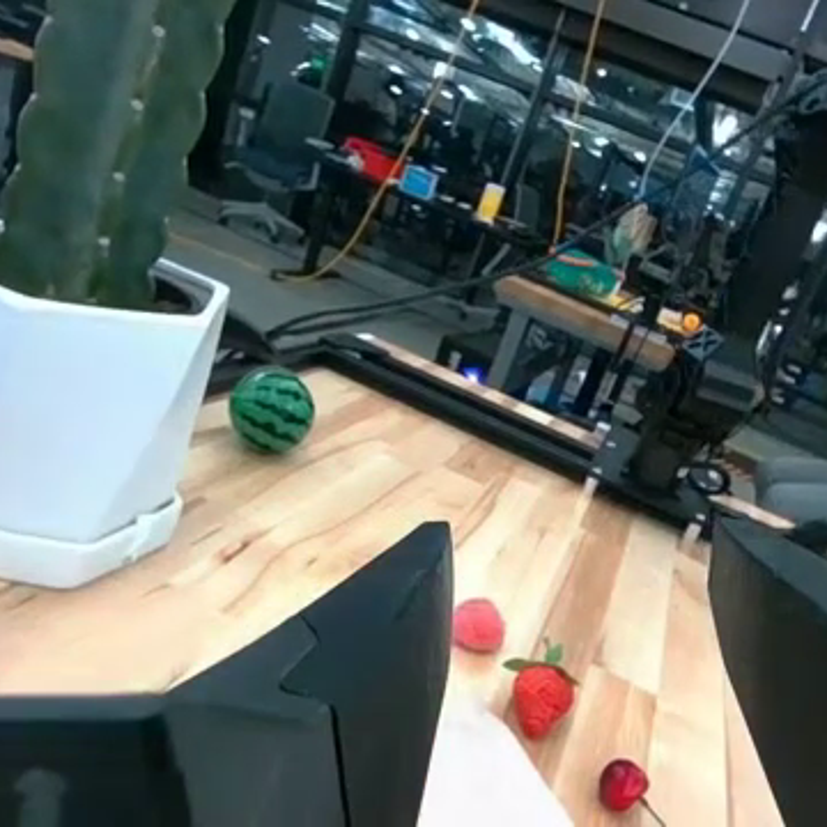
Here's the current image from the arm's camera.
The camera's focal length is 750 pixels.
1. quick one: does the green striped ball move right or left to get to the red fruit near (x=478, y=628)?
right
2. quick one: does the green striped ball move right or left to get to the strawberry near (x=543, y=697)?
right
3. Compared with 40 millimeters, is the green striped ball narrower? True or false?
false
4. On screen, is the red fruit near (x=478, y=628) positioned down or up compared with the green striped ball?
down
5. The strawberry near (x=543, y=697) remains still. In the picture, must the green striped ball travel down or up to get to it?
down
